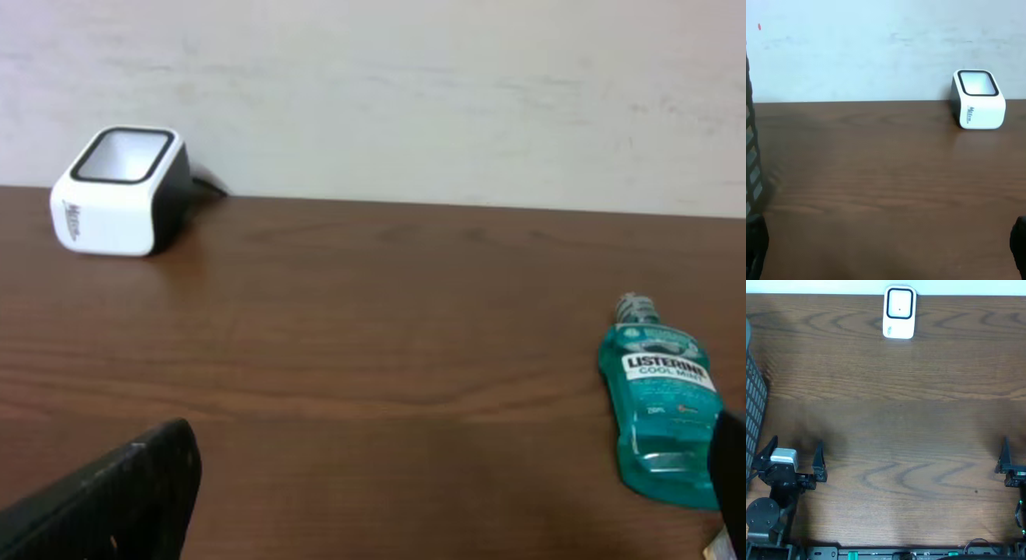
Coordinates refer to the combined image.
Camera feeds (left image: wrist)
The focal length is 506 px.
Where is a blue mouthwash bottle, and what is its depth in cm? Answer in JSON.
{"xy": [659, 400], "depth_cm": 30.5}
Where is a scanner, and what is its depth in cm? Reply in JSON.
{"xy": [120, 190], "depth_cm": 44.2}
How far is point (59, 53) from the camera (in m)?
0.515
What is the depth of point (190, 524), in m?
0.251
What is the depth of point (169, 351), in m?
0.360
